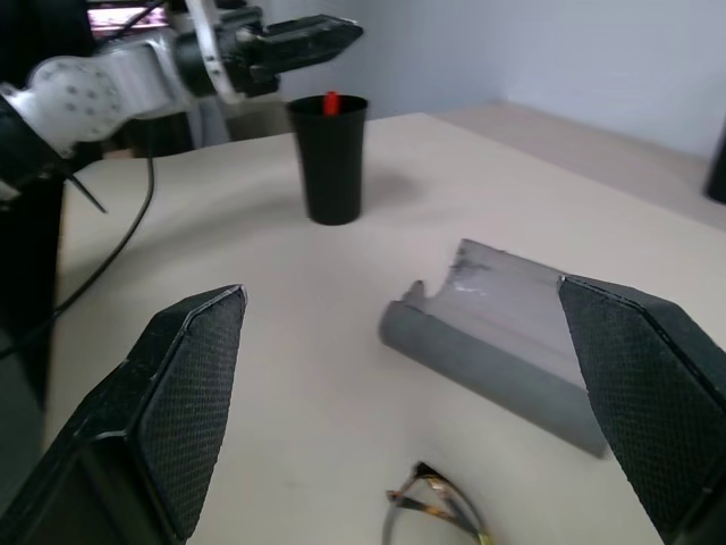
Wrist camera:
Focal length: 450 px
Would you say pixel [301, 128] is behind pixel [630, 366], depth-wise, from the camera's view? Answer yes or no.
Yes
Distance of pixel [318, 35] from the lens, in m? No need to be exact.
In camera coordinates, pixel [318, 35] has a depth of 0.33 m.
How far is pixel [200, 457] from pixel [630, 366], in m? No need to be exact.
Between pixel [200, 457] and pixel [630, 366], the distance is 0.07 m.
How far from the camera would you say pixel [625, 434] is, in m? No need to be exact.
In camera coordinates, pixel [625, 434] has a depth of 0.08 m.
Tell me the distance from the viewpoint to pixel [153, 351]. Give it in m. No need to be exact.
Looking through the camera, pixel [153, 351] is about 0.07 m away.
